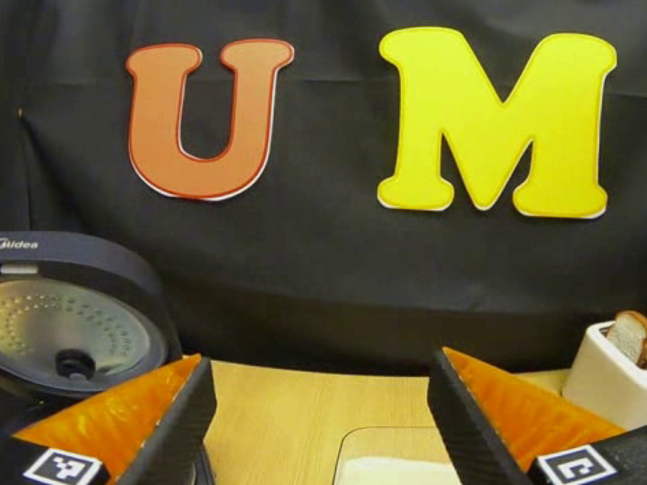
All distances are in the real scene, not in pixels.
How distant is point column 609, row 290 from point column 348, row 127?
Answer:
465 millimeters
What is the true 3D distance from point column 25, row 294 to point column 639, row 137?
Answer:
705 millimeters
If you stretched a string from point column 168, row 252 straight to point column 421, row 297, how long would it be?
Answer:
408 millimeters
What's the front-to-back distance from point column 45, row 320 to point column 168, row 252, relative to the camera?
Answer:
379 millimeters
